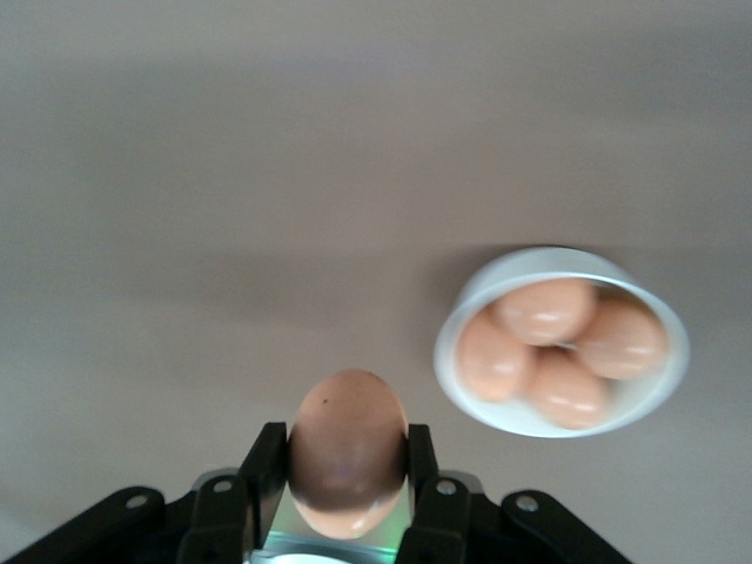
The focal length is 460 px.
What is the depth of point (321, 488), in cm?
13.7
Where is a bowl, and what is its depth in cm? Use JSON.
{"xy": [636, 396], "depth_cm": 24.8}
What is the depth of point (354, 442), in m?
0.141
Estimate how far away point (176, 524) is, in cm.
10.8
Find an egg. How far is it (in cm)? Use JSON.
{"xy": [348, 435], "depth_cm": 14.3}
